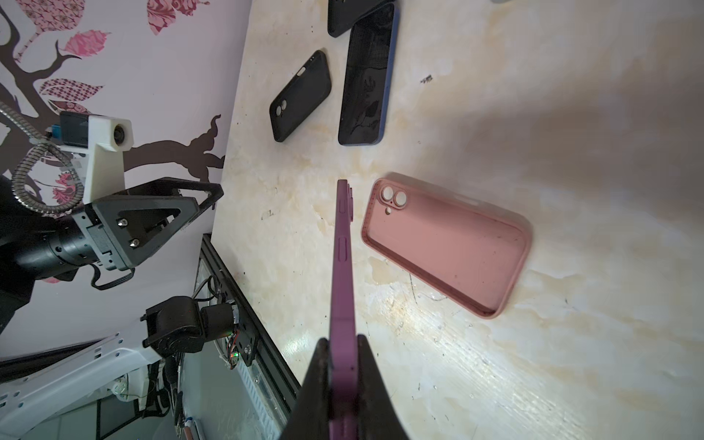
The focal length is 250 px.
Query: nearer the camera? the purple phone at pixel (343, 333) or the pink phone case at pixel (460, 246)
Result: purple phone
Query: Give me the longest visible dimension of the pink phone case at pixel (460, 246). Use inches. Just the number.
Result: 6.0
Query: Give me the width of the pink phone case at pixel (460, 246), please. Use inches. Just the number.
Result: 3.1
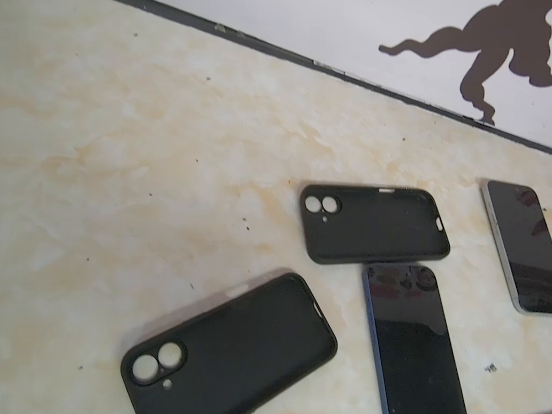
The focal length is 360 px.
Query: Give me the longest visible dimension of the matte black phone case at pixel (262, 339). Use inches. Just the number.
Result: 5.8
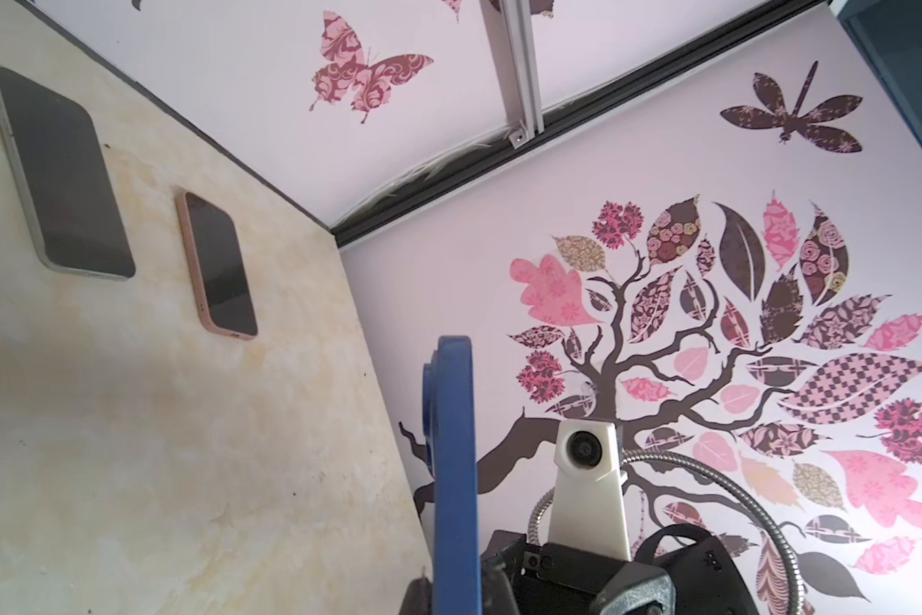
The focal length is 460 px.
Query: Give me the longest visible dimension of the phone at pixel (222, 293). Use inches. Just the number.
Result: 5.8
